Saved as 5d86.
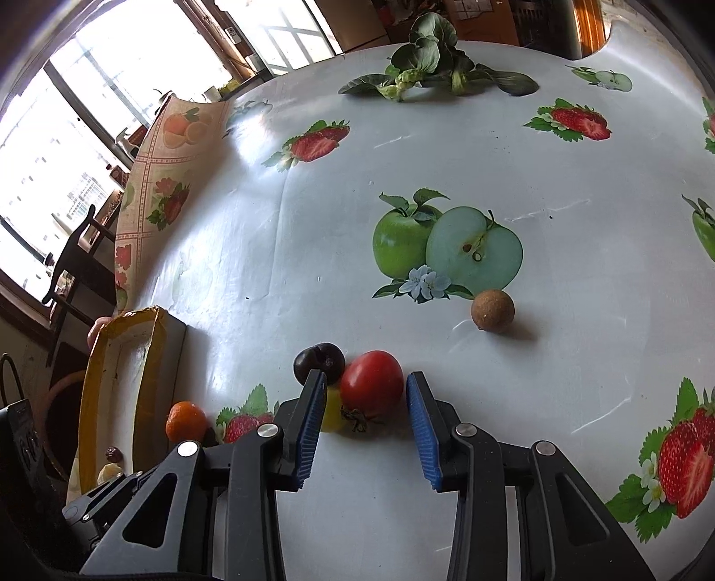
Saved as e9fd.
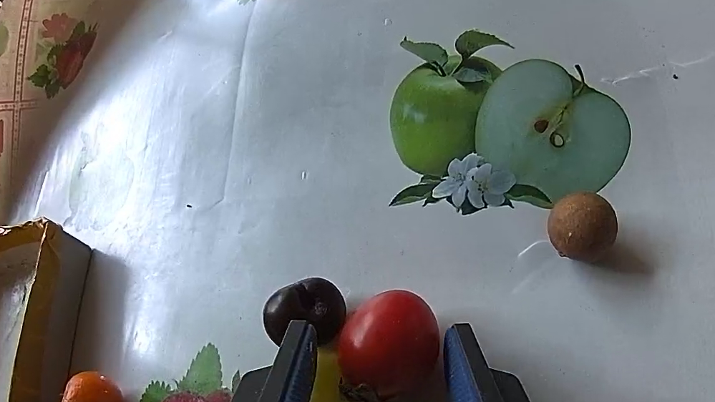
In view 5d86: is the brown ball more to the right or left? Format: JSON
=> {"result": "right"}
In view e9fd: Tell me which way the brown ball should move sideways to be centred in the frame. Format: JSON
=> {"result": "left"}
